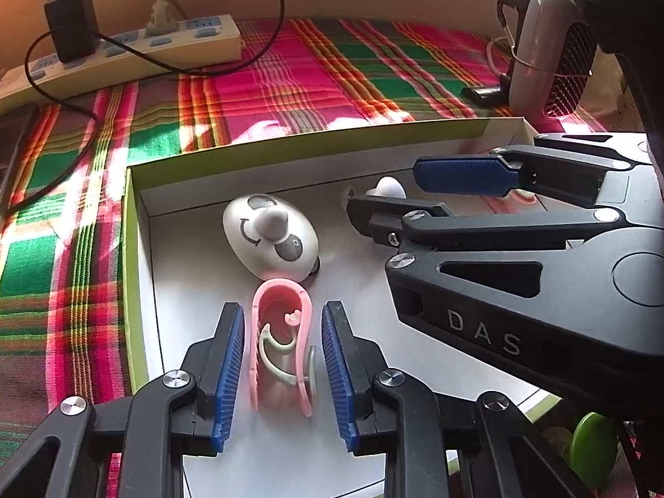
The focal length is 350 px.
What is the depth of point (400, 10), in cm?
38.5
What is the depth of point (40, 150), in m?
0.207
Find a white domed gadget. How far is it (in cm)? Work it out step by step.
Position in the image: (273, 239)
Edges: (246, 195), (299, 281)
Size in pixels = √((299 - 246)² + (281 - 195)²) = 101 px
Actual size ≈ 4.2 cm
Distance from the camera = focal length · actual size / size in pixels = 350 · 4.2 / 101 = 14.6 cm
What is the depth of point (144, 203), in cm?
15.6
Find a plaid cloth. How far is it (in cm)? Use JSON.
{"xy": [18, 333], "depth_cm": 12.4}
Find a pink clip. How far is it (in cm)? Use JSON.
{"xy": [282, 307], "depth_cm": 12.5}
